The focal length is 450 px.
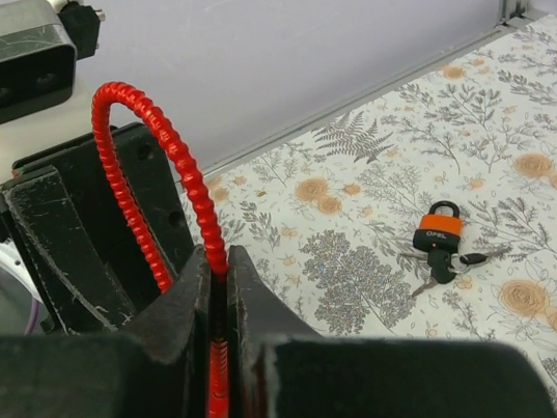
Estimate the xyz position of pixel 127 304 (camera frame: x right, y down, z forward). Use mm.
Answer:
(-60, 38, 172)

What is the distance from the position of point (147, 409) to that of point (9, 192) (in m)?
0.147

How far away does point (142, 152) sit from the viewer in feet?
0.610

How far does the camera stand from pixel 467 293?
483 millimetres

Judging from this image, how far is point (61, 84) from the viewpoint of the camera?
16.8cm

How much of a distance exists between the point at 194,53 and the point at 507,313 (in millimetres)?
524

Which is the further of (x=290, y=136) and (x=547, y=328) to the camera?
(x=290, y=136)

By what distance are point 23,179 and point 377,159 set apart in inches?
21.22

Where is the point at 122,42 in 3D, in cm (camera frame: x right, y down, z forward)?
(-22.3, -23.9, 61.3)

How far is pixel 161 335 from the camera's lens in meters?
0.075

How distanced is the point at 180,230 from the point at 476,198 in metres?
0.455

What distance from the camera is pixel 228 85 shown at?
0.721 metres

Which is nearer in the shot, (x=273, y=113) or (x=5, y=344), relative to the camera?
(x=5, y=344)

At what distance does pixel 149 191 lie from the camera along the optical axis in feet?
0.612

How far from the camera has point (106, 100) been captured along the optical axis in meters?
0.124

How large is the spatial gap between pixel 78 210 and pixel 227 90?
0.579m

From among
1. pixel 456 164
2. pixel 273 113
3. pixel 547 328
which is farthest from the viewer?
pixel 273 113

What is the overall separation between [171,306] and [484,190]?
54.2cm

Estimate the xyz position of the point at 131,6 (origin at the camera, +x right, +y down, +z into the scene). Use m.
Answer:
(-0.203, -0.279, 0.589)

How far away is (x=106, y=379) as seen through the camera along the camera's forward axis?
1.24 inches

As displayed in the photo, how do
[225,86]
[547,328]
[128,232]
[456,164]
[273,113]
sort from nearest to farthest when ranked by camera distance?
[128,232] → [547,328] → [456,164] → [225,86] → [273,113]

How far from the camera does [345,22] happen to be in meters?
0.728

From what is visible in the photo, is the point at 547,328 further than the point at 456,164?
No
